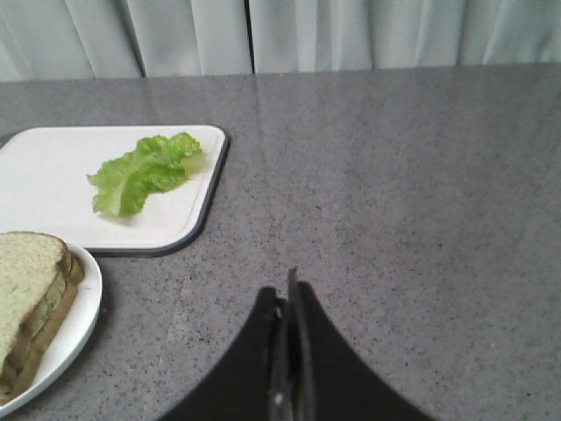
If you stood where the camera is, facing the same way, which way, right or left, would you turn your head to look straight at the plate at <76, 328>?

left

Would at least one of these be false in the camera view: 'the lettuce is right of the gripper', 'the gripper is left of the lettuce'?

yes

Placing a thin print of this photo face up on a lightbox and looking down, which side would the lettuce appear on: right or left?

left

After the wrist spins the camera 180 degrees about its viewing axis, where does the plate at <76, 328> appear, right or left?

right

